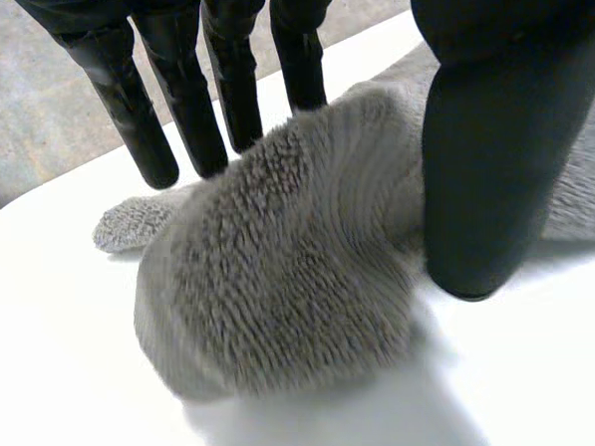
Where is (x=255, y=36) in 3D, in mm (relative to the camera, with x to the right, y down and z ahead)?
(-71, -317, 666)

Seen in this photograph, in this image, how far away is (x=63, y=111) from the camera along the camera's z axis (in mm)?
618

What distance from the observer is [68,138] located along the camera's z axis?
636 millimetres

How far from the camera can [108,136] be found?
0.653m

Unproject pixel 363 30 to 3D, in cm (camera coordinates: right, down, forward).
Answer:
(12.1, -35.4, 71.7)

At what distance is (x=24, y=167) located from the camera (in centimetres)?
63.2

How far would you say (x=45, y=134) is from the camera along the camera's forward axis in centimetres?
62.3

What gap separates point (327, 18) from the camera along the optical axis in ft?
2.263

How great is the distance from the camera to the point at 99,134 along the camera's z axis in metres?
0.649

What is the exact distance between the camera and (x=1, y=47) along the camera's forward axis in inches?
22.13

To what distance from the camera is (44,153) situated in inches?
24.93

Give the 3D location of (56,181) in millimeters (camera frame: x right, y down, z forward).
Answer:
(-380, -65, 615)
